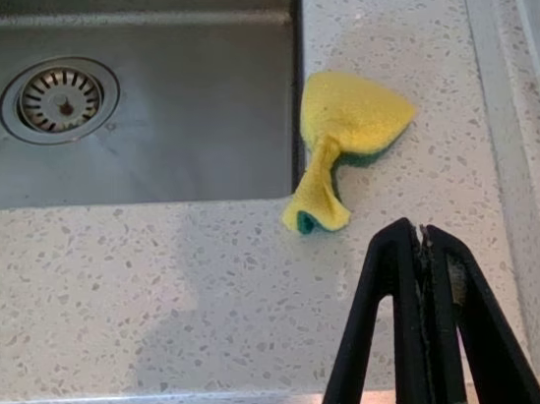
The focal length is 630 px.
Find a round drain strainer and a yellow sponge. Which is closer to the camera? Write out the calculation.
Round drain strainer: at (61, 95), depth: about 62.0 cm
Yellow sponge: at (353, 115), depth: about 29.6 cm
Comparison: 29.6 < 62.0
Closer: yellow sponge
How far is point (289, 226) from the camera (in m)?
0.272
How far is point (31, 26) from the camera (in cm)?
65.3
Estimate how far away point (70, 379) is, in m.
0.246
